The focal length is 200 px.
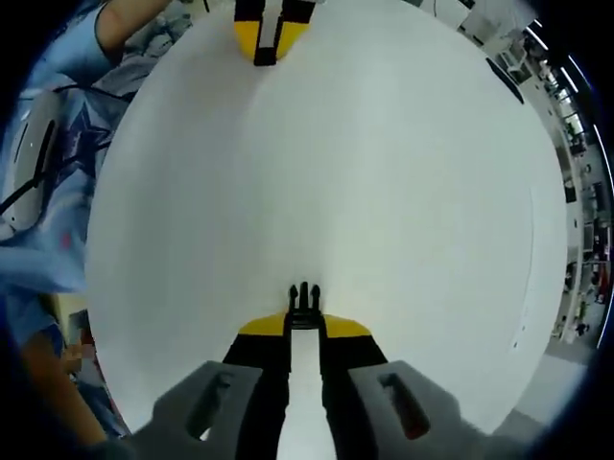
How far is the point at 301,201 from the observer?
125 millimetres

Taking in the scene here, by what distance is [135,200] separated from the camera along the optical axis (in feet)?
0.370

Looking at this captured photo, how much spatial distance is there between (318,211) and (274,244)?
3.4 centimetres

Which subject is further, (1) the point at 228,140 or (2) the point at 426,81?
(2) the point at 426,81

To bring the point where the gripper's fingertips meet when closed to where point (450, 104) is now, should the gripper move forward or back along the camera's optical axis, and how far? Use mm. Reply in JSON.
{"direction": "forward", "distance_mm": 22}

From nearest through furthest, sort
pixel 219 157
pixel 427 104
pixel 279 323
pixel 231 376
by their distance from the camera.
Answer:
pixel 231 376 → pixel 279 323 → pixel 219 157 → pixel 427 104

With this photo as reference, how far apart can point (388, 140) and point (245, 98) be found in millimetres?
114

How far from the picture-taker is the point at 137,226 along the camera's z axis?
11.2 cm

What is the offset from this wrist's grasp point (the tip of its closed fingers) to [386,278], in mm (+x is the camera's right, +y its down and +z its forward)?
(43, -21, 0)

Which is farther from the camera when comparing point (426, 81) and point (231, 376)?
point (426, 81)

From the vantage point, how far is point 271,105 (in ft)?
0.419

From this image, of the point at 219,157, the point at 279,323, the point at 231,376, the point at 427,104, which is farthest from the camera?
the point at 427,104

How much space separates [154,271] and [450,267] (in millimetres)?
228

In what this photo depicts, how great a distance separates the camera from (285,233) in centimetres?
12.3

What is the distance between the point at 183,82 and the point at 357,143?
16.6 centimetres

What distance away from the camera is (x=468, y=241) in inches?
5.44

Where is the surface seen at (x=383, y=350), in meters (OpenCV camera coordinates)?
(0.058, 0.092, 0.124)

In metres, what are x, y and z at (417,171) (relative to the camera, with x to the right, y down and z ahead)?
(0.087, -0.045, 0.136)

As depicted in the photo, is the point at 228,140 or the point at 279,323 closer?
the point at 279,323

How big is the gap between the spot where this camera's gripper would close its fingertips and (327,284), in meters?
0.021

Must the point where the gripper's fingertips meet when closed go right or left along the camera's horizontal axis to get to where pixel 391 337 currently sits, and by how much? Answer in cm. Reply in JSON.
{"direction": "right", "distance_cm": 5.2}

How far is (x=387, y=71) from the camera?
0.467ft

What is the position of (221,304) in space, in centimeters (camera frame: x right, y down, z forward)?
(-5.5, 4.9, 11.6)

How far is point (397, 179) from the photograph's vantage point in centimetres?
13.3

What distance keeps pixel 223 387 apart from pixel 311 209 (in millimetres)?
106

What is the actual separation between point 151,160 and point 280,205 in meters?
0.112

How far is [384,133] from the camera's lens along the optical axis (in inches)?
5.32
